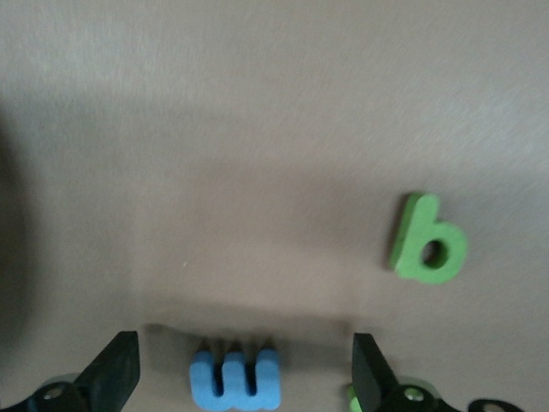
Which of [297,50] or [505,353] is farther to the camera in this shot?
[505,353]

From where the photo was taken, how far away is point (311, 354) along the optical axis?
0.15m

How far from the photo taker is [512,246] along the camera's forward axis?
0.14 metres

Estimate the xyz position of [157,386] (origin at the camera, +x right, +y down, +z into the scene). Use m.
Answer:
(-0.051, 0.078, 0.155)

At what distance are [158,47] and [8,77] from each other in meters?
0.06

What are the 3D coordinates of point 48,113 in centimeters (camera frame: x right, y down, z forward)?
(-8.4, -3.4, 13.5)

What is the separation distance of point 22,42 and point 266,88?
90 mm

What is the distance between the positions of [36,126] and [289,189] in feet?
0.32

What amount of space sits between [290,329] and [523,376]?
10.0 centimetres

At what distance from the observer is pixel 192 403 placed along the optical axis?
15.7 cm

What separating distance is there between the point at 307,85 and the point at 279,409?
13.5 cm

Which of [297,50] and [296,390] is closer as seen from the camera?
[297,50]

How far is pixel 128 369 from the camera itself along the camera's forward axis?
139 millimetres

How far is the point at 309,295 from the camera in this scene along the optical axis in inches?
5.79

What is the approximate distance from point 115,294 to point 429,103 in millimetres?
142

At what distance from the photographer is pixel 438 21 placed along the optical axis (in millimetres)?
128

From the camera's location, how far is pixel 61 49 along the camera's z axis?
0.13 metres

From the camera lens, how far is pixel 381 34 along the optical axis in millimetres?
129

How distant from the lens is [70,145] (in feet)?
0.45

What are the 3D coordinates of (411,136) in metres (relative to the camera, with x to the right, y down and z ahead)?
(0.050, -0.025, 0.136)
